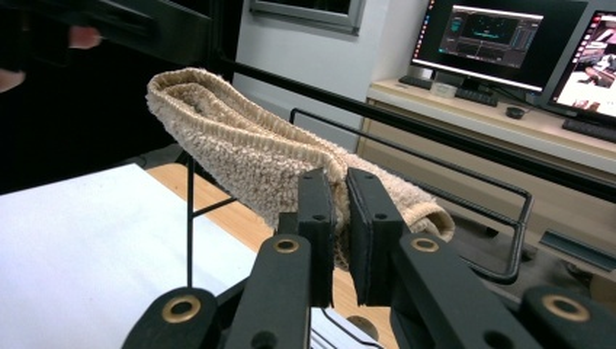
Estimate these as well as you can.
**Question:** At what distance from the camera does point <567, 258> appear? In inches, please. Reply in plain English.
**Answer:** The distance from the camera to point <567, 258> is 43.9 in.

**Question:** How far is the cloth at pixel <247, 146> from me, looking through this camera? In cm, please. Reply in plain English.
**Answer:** From the lens, the cloth at pixel <247, 146> is about 11.2 cm away.

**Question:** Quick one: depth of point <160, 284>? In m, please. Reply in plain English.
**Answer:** Point <160, 284> appears at a camera distance of 0.409 m.

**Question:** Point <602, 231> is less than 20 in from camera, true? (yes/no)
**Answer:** No

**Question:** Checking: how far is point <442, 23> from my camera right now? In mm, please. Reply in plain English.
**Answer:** Measured from the camera, point <442, 23> is 1493 mm away.

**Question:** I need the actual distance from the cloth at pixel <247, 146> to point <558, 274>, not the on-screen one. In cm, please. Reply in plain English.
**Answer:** As the crow flies, the cloth at pixel <247, 146> to point <558, 274> is 198.6 cm.

